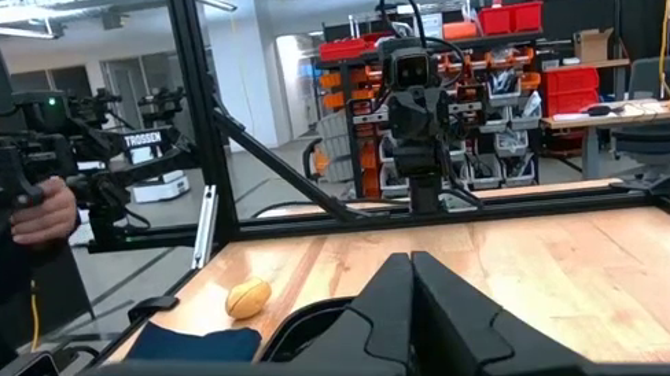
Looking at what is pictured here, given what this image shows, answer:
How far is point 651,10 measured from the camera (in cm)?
336.8

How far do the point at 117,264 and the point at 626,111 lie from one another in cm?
309.4

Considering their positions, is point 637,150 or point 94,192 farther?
point 637,150

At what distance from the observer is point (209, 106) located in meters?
0.729

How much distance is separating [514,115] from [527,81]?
0.171 meters

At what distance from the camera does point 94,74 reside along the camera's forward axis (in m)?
4.492

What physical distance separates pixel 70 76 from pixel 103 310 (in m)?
3.079

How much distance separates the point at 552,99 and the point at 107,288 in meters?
2.633

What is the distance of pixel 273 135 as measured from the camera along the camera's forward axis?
16.585 ft

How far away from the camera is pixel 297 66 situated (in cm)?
503.5

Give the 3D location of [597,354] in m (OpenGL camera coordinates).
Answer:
(0.226, -0.143, -0.364)

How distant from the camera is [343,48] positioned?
258.9 cm

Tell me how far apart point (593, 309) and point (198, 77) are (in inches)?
24.70

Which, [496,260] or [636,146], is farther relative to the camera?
[636,146]

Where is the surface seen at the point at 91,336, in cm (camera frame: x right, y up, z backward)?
(-111.5, -68.5, -209.8)

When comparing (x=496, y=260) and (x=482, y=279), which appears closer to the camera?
(x=482, y=279)

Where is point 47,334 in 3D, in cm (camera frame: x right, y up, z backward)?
(-130.4, -66.5, -208.7)

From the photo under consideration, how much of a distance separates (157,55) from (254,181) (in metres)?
1.913

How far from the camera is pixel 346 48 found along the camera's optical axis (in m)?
2.586

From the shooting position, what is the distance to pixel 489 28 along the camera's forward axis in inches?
80.98

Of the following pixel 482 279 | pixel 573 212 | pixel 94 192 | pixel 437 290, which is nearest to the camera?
pixel 437 290

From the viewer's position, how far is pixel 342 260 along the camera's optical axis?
2.105 ft

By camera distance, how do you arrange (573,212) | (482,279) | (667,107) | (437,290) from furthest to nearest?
(667,107)
(573,212)
(482,279)
(437,290)
